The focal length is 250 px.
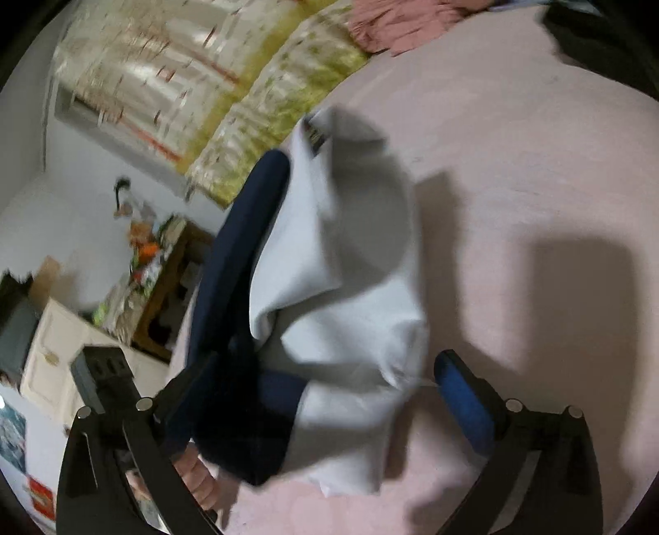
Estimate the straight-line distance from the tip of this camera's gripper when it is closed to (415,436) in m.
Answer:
0.07

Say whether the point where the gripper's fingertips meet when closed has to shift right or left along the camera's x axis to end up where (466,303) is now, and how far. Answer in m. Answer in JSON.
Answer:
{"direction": "right", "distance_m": 0.074}

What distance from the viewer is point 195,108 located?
91.3 centimetres

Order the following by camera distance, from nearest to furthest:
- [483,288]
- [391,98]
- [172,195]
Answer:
[483,288] → [391,98] → [172,195]

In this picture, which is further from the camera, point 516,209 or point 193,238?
point 193,238

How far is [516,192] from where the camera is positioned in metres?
0.12

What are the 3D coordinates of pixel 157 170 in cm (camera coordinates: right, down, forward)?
(-120.3, -74.8, 135.9)

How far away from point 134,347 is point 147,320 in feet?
0.62

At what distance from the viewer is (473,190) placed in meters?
0.15

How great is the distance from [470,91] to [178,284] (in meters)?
1.94

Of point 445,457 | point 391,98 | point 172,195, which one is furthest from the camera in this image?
point 172,195

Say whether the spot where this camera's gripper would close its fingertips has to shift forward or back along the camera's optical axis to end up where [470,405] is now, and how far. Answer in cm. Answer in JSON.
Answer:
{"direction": "back", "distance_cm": 5.8}

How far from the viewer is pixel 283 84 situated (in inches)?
35.01

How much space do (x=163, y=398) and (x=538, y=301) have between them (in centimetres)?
16.3

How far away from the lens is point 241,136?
1.07 m

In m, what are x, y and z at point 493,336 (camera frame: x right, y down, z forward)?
(0.080, 0.028, 0.102)

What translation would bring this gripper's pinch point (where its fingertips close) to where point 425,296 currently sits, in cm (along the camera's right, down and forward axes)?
(5.8, -2.5, 1.9)

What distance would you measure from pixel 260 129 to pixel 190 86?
1.516 ft

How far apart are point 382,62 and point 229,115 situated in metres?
0.77

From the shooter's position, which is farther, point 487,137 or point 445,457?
point 487,137

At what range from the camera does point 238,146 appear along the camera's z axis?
1097mm

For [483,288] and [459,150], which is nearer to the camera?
[483,288]

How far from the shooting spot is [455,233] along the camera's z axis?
0.15 metres

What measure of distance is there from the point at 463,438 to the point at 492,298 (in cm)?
7.2

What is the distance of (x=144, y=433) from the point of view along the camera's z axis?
50 mm

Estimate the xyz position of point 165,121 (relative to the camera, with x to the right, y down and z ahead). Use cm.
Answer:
(-83.6, -79.8, 90.8)

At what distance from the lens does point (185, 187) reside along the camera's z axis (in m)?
1.48
